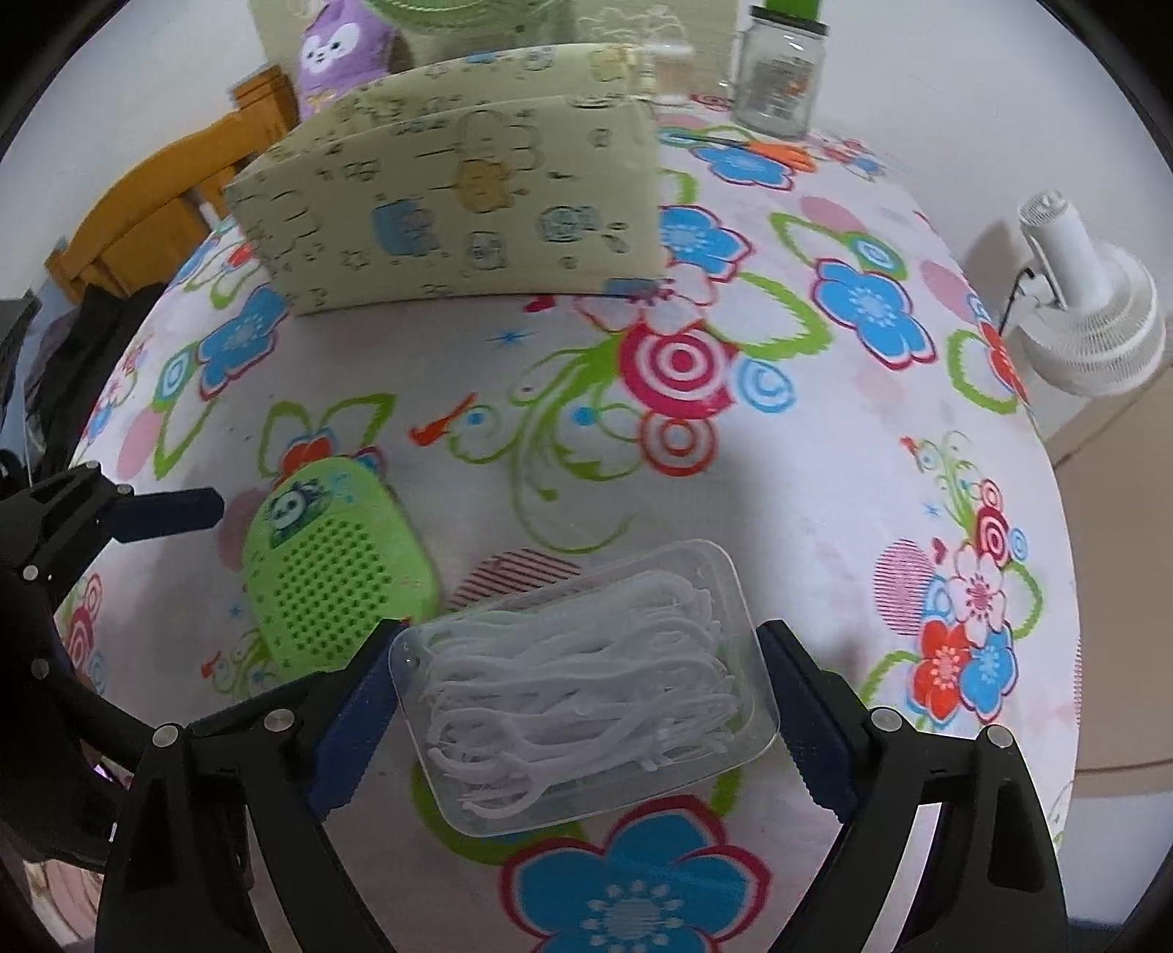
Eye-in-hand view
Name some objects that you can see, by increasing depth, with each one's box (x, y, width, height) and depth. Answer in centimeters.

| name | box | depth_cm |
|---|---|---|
| green plastic toy | [243, 457, 195, 223] | 14.3 |
| orange scissors | [673, 130, 144, 42] | 27.6 |

